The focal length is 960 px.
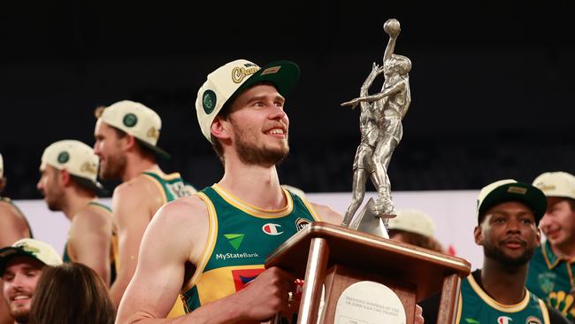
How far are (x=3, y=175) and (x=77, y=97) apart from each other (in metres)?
0.91

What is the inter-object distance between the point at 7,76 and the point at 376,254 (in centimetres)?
678

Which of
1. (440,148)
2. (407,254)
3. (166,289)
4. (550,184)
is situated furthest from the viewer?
(440,148)

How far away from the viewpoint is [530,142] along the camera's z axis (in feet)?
24.7

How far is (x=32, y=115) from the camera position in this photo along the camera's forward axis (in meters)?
8.19

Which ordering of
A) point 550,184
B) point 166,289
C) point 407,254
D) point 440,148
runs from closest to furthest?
point 407,254, point 166,289, point 550,184, point 440,148

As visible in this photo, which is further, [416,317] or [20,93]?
[20,93]

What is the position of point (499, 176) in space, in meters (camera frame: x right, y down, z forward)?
(1.65, 0.11, 7.45)

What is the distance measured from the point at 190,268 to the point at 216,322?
0.87 ft

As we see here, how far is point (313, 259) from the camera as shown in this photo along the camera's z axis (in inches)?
80.6

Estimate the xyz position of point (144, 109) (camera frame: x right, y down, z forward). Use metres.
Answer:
(-0.80, -0.30, 5.38)

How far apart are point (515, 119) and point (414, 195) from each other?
144 cm

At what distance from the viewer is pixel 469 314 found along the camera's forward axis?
12.3 ft

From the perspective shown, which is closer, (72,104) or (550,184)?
(550,184)

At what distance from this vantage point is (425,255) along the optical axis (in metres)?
2.08

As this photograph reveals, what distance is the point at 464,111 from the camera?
7703 millimetres

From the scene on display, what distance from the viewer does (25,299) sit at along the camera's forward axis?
4031 mm

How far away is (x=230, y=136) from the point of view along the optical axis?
107 inches

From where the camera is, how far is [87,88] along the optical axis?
8.13m

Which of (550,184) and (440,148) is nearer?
(550,184)

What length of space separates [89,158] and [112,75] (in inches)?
96.9

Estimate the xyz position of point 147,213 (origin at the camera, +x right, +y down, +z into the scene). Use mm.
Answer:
(-691, 255, 4719)

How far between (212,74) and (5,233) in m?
2.68
